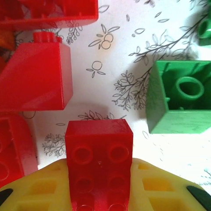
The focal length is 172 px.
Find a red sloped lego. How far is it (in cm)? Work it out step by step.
Location: (37, 79)
Edges: (30, 43), (32, 110)
Apparent size = sqrt((32 - 30)**2 + (110 - 43)**2) = 67 px
Actual size ~ 2.8 cm
Distance from the camera = focal length * actual size / apparent size = 172 * 2.8 / 67 = 7.2 cm
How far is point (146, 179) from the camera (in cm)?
7.1
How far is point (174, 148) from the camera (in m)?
0.116
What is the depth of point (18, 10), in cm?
8.7
